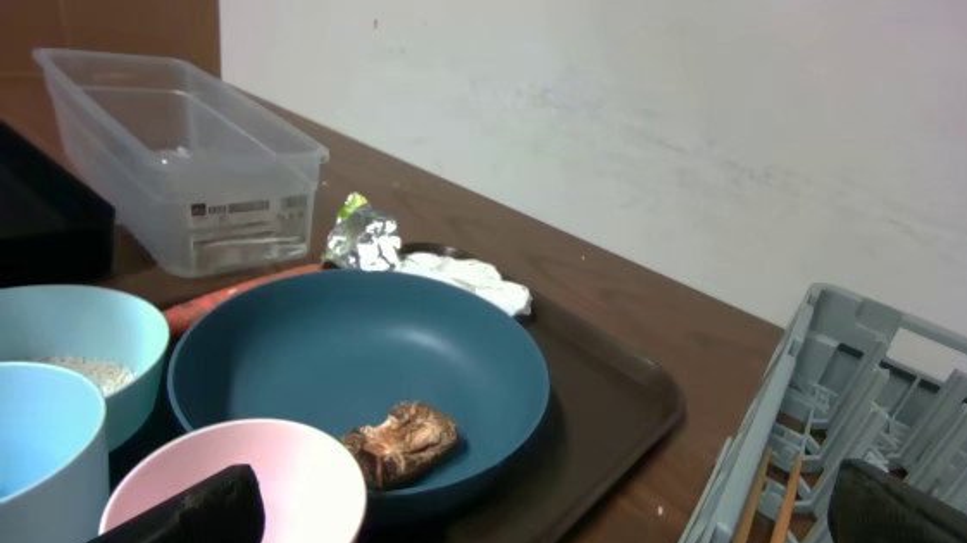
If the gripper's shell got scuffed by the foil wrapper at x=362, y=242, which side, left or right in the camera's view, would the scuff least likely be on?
right
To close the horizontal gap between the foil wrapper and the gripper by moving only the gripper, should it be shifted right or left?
left
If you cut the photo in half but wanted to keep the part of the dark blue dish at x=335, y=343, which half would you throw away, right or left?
right
